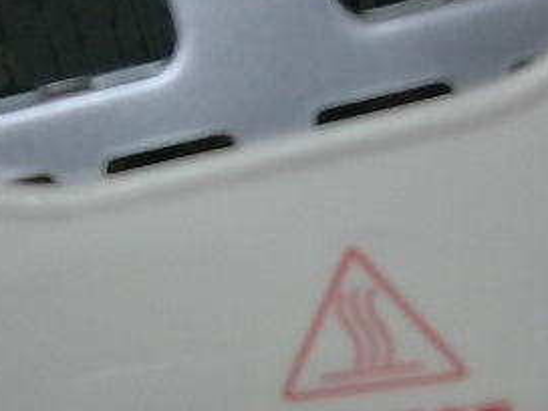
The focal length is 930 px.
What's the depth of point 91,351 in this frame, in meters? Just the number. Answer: 0.094
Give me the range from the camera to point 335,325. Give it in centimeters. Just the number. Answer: 8.8
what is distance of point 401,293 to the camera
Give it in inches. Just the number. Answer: 3.4
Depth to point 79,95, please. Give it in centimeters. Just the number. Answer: 9.7
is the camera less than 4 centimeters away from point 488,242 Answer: no
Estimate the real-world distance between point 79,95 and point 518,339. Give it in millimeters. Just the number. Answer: 50
